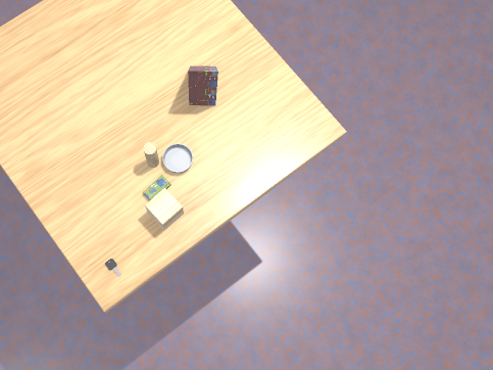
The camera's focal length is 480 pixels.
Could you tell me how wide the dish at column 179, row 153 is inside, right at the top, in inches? 2.6
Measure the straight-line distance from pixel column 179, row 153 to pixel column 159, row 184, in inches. 3.6
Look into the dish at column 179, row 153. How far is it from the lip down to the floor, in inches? 0.6
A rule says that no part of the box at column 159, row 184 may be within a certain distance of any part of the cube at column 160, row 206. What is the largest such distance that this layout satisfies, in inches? 0.4
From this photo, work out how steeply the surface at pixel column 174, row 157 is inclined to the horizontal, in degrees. 0
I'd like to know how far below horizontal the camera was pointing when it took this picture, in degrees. 71
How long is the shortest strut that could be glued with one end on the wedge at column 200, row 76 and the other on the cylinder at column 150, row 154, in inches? 6.1
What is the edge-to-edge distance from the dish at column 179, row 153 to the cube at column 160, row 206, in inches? 2.2
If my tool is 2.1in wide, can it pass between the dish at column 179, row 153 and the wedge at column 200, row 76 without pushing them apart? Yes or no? Yes
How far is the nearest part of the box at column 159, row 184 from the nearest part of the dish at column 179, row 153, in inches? 0.7
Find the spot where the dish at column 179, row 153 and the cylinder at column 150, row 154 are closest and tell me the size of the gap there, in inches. 0.4
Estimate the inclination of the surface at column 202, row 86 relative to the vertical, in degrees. 0
